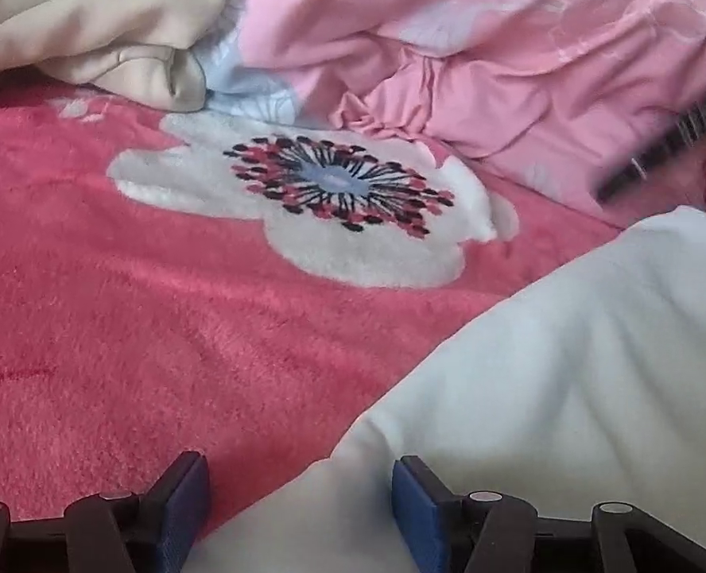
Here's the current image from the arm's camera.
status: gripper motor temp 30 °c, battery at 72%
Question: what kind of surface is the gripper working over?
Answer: it's over a soft reddish-pink blanket, with other fabrics piled around it.

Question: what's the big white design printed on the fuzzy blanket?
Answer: flower

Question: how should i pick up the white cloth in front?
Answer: pinch a fold gently and lift slowly

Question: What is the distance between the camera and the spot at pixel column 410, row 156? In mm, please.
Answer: 389 mm.

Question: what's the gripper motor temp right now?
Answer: 30 °c

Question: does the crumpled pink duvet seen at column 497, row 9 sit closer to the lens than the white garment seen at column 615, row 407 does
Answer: No.

